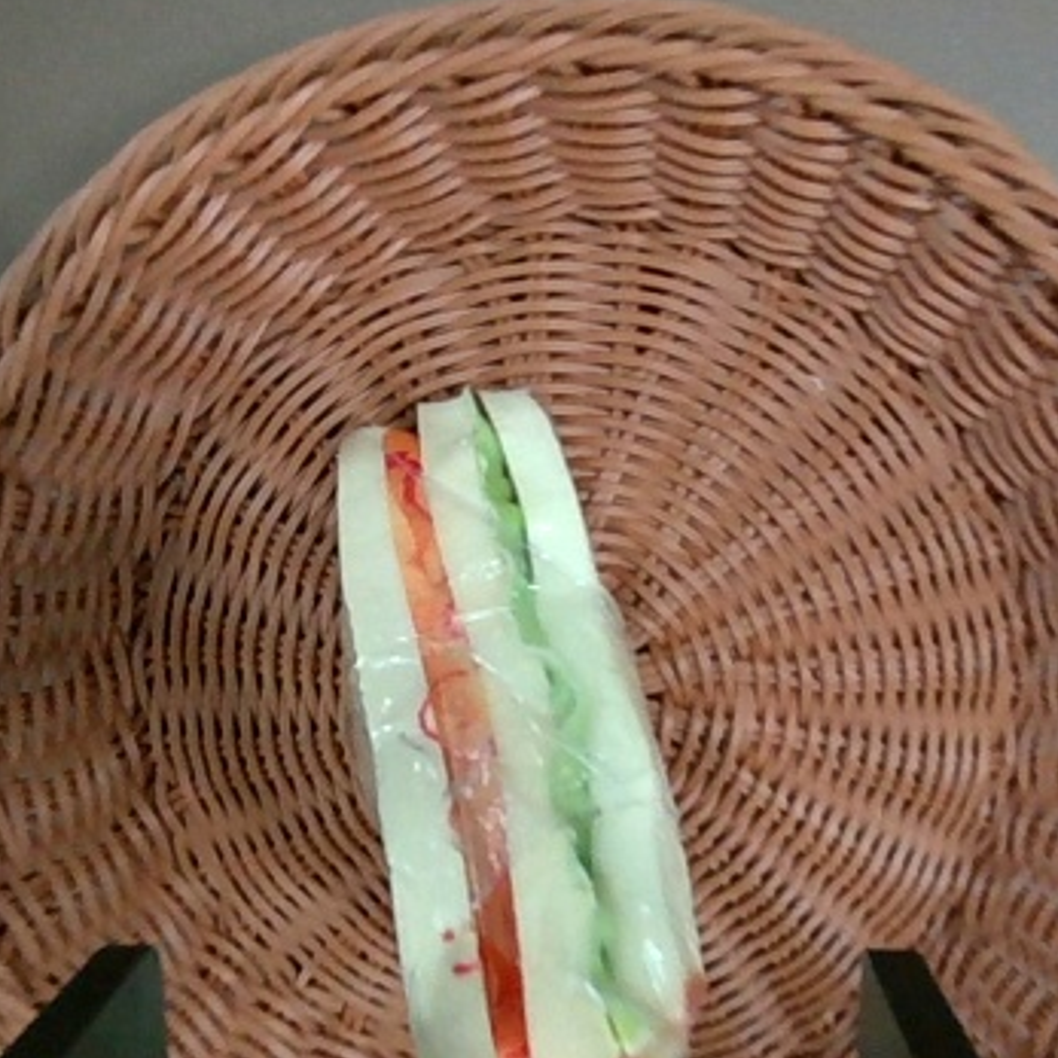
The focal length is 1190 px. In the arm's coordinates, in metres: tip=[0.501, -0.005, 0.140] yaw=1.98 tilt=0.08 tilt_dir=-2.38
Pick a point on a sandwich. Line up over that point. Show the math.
Sandwich: pixel (550, 952)
Where the gripper would land: (543, 874)
Offset right in the image ~ 0.002 m
Offset up in the image ~ -0.012 m
Image right, in the arm's axes = (cos(yaw), sin(yaw)) = (cos(1.98), sin(1.98)) = (-0.398, 0.917)
Image up, in the arm's axes = (-sin(yaw), cos(yaw)) = (-0.917, -0.398)
Move = offset right * image right + offset up * image up = 0.002 * (-0.398, 0.917) + (-0.012) * (-0.917, -0.398) = (0.010, 0.007) m
Goal = tip + move = (0.501, -0.005) + (0.010, 0.007) = (0.511, 0.002) m
Distance to move = sqrt(0.010**2 + 0.007**2) = 0.012 m
Lined up already (within 0.02 m)? 0.012 < 0.02, so yes
